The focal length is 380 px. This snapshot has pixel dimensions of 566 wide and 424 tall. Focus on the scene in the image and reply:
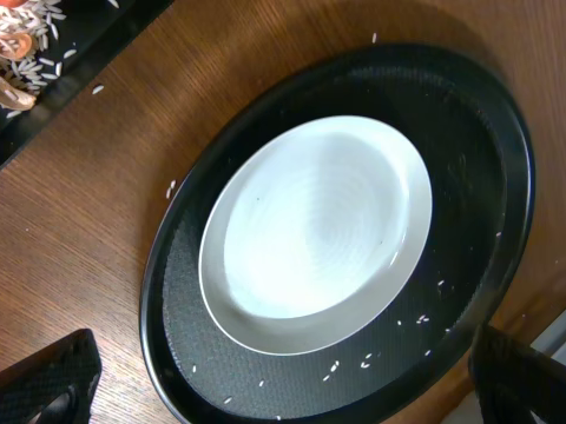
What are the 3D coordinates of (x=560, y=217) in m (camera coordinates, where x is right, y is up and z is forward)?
(0.313, -0.006, 0.423)

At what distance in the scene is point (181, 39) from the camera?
0.678 ft

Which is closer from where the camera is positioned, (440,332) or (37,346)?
(37,346)

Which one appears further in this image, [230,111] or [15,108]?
[230,111]

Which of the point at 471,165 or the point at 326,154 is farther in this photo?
the point at 471,165

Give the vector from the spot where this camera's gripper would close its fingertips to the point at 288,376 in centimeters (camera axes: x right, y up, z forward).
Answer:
(0.4, -10.9, 23.6)

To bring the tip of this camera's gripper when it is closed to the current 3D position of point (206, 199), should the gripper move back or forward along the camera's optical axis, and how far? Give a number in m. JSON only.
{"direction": "forward", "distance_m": 0.136}

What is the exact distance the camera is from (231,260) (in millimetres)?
265

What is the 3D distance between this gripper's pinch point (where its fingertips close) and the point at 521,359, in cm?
5.2

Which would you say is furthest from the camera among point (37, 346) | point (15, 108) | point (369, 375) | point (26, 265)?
point (369, 375)

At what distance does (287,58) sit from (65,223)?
162 mm

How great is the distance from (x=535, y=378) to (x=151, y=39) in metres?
0.213

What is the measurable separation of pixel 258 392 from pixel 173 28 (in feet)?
0.923

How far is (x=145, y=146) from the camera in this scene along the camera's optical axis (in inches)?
8.66

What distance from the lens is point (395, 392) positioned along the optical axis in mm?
402

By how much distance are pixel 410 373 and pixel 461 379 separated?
0.122 m

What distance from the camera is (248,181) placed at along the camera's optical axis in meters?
0.245

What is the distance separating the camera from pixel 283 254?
281 mm

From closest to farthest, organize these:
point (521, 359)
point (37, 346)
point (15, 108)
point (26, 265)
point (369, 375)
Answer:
point (521, 359) → point (15, 108) → point (26, 265) → point (37, 346) → point (369, 375)

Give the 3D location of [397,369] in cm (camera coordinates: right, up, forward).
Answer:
(12.0, -16.5, 39.7)

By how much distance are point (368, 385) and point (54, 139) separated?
13.83 inches

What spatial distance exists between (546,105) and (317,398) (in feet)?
1.132

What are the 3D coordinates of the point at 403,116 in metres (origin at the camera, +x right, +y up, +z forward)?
(0.089, 0.070, 0.279)

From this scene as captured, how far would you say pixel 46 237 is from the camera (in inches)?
8.53

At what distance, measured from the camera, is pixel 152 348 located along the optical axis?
0.246 m

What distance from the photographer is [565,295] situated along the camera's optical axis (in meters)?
0.496

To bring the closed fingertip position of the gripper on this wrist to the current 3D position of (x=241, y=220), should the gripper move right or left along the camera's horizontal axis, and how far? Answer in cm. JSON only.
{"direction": "left", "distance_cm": 2.8}
